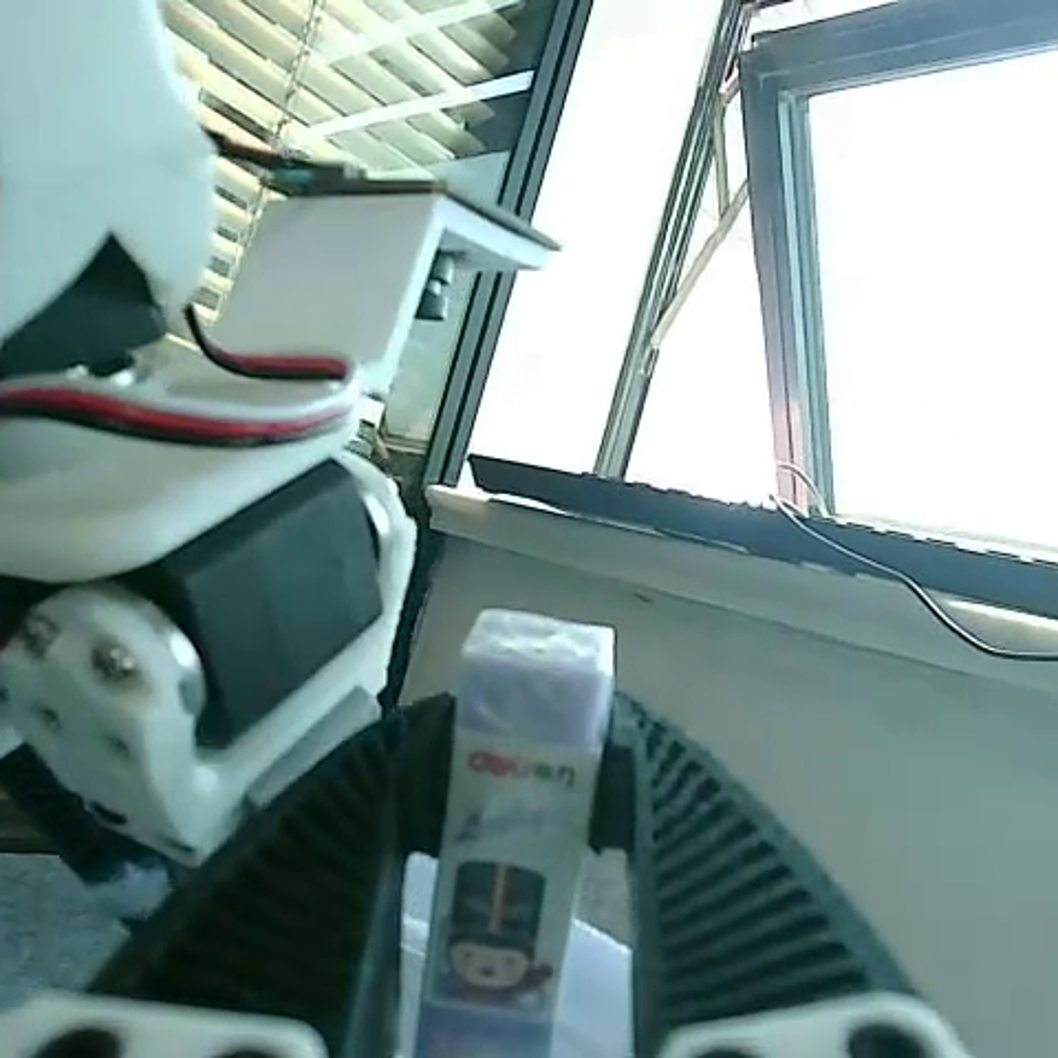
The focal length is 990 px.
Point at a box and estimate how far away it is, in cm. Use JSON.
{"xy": [510, 862], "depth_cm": 11.7}
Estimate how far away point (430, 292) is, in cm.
18.0
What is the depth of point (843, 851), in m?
0.473
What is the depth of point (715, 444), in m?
0.928
